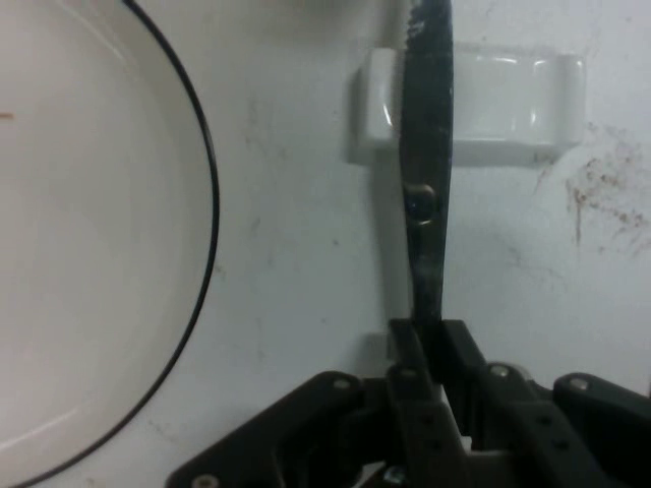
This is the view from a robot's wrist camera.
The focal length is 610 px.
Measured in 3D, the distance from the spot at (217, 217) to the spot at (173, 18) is 7.8 cm.
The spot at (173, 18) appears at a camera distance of 21.6 cm.
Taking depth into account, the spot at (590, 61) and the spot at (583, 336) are 9.7 cm apart.
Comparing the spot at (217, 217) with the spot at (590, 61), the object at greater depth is the spot at (590, 61).
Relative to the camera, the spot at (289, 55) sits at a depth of 21.7 cm.
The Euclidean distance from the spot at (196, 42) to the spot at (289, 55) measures 3.3 cm.
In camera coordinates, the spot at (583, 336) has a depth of 21.7 cm.
